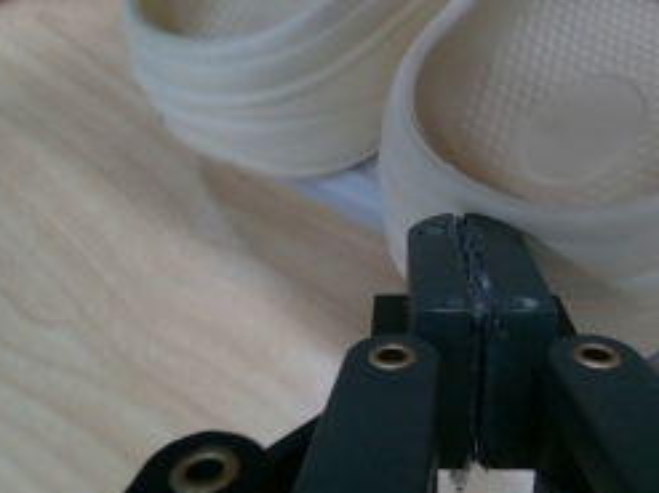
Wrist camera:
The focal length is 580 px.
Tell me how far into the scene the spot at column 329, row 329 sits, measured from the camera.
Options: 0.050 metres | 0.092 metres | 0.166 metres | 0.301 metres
0.166 metres
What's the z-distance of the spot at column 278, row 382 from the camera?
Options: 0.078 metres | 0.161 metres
0.161 metres
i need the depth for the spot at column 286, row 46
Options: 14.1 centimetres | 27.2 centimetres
14.1 centimetres
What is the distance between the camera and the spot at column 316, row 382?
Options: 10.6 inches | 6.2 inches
6.2 inches
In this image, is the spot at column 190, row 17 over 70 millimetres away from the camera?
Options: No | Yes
Yes
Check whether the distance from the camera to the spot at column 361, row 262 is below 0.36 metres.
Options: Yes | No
Yes
